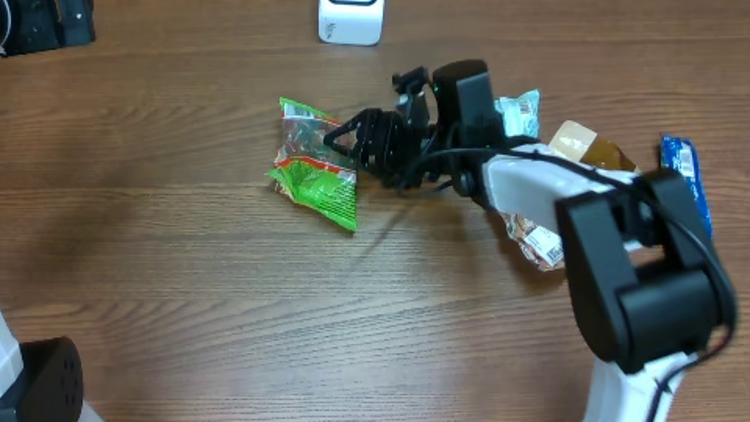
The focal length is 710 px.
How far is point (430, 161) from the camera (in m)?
0.822
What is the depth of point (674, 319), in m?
0.497
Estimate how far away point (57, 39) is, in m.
0.537
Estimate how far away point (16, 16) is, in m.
0.522
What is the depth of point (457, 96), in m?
0.758
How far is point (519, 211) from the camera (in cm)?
66.6
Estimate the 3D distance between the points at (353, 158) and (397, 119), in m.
0.070
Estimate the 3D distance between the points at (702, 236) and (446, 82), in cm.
32.6
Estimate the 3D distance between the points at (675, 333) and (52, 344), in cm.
43.4
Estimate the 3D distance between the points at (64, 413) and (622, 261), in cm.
39.9
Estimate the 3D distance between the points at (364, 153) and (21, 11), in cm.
43.0
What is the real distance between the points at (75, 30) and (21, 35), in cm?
4.1
